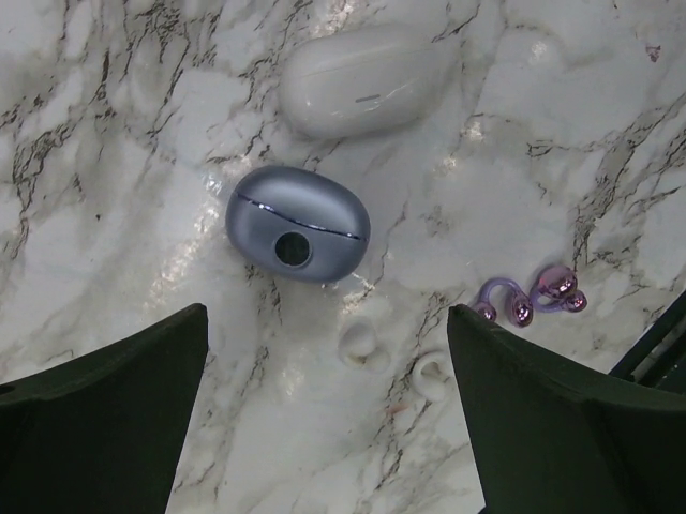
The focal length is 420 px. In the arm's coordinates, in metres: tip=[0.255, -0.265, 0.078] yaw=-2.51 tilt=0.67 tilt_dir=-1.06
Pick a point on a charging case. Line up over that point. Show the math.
Charging case: at (354, 82)
Spot straight below the gripper: (323, 286)
Gap right in the picture ≈ 0.013 m
Gap up in the picture ≈ 0.084 m
Picture right, in the arm's axes = (cos(yaw), sin(yaw)) = (cos(-2.51), sin(-2.51)) = (-0.807, -0.590)
Picture up, in the arm's axes = (-sin(yaw), cos(yaw)) = (0.590, -0.807)
Move = gap right · picture right + gap up · picture up = 0.013 · (-0.807, -0.590) + 0.084 · (0.590, -0.807) = (0.039, -0.075) m
Target = tip + move = (0.255, -0.265) + (0.039, -0.075) = (0.294, -0.340) m
Distance to move = √(0.039² + (-0.075)²) = 0.085 m
Lined up already (within 0.02 m)? 0.085 ≥ 0.02, so no
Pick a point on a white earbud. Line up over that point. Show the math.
White earbud: at (432, 368)
Spot straight below the gripper: (323, 286)
Gap right in the picture ≈ 0.060 m
Gap up in the picture ≈ -0.055 m
Picture right, in the arm's axes = (cos(yaw), sin(yaw)) = (cos(-2.51), sin(-2.51)) = (-0.807, -0.590)
Picture up, in the arm's axes = (-sin(yaw), cos(yaw)) = (0.590, -0.807)
Move = gap right · picture right + gap up · picture up = 0.060 · (-0.807, -0.590) + (-0.055) · (0.590, -0.807) = (-0.081, 0.009) m
Target = tip + move = (0.255, -0.265) + (-0.081, 0.009) = (0.174, -0.256) m
Distance to move = √((-0.081)² + 0.009²) = 0.081 m
Lined up already (within 0.02 m)? 0.081 ≥ 0.02, so no
